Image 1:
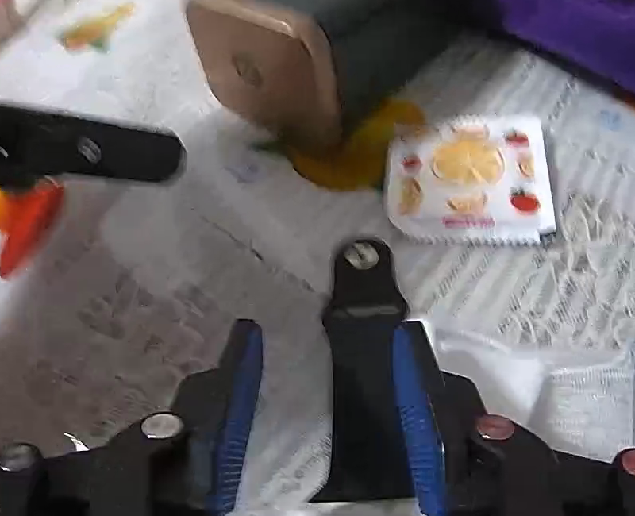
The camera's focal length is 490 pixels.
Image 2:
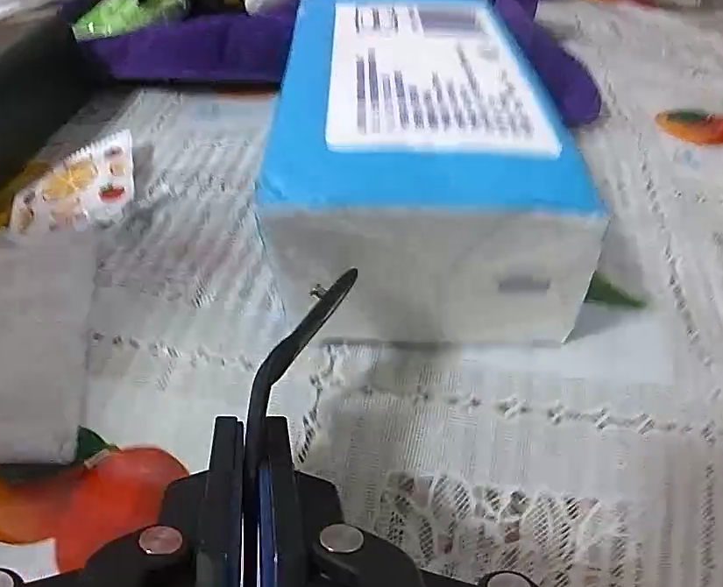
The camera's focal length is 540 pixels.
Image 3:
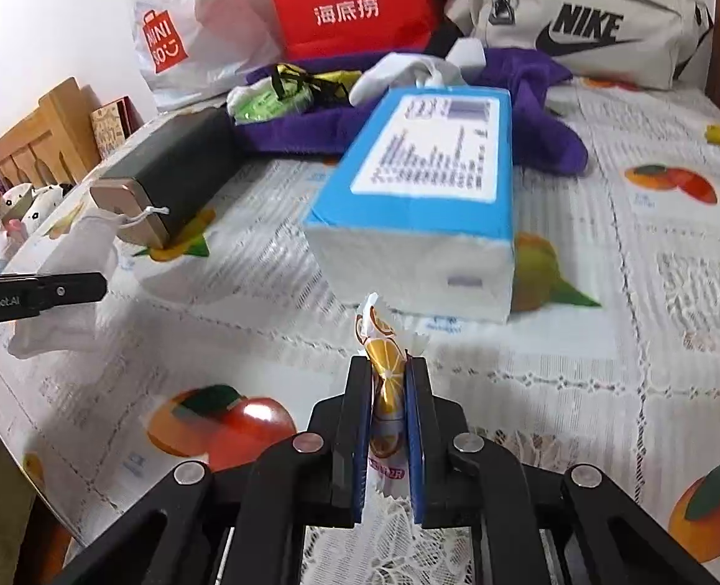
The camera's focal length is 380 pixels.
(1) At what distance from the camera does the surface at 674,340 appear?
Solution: Depth: 5.6 inches.
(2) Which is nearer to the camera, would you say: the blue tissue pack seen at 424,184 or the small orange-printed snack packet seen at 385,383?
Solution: The small orange-printed snack packet is nearer.
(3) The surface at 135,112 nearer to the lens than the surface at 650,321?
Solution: No.
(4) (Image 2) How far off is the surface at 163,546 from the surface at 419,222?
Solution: roughly 3.5 inches
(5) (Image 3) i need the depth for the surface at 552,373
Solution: The camera is 6.0 inches from the surface at 552,373.
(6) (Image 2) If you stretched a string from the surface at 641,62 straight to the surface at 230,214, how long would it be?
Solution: roughly 11.4 inches
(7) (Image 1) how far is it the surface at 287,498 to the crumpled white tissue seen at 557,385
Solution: 3.5 inches or so.
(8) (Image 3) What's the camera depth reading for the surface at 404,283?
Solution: About 6.7 inches.
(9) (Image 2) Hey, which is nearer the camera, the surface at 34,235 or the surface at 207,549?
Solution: It looks like the surface at 207,549 is nearer.
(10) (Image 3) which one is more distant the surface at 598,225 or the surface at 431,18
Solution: The surface at 431,18 is the more distant one.
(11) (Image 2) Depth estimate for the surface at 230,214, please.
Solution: I'd say 8.3 inches.
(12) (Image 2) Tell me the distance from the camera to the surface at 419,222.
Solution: 5.0 inches.
